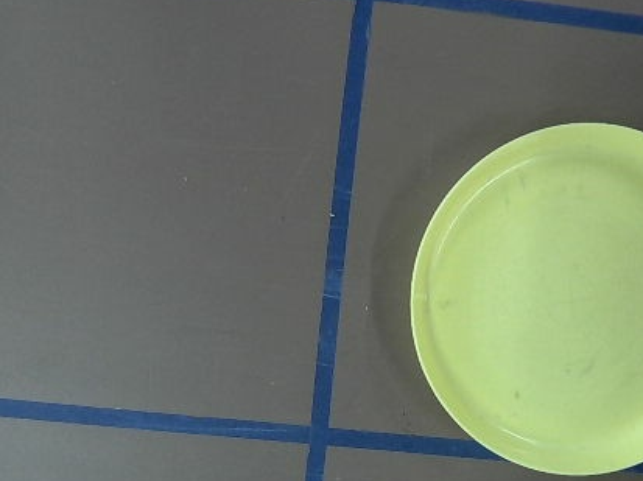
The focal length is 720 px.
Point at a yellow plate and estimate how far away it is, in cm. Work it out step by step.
Location: (583, 280)
Edges: (582, 123), (582, 473)
Span in the image = 473 - 123 = 350 px
Real span ≈ 18.5 cm
Distance = focal length * real span / span in the image = 720 * 18.5 / 350 = 38.1 cm
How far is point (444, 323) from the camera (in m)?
0.386
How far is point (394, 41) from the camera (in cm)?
37.6
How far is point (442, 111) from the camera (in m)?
0.381
